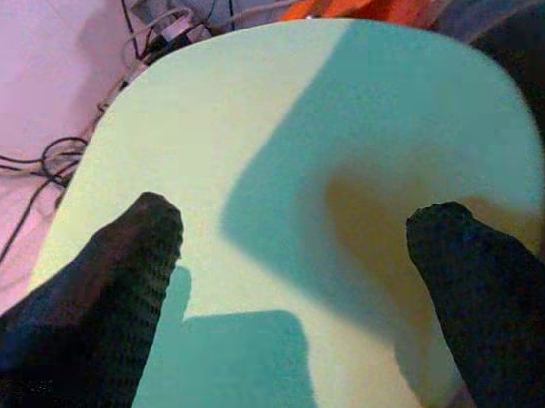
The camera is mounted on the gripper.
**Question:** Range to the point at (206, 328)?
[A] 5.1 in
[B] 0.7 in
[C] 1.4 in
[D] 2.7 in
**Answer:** A

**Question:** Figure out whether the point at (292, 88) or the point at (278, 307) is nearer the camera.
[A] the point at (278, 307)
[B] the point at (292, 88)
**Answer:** A

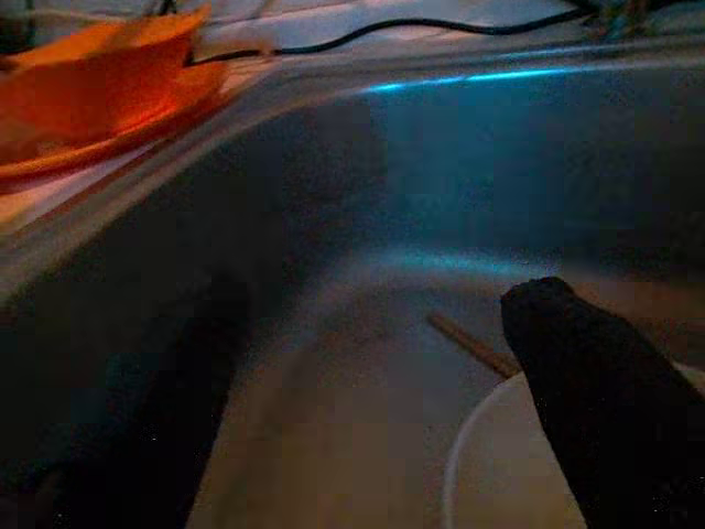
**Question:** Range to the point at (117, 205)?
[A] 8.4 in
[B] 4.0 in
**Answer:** A

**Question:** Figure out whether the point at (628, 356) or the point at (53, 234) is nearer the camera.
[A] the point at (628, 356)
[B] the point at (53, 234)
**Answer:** A

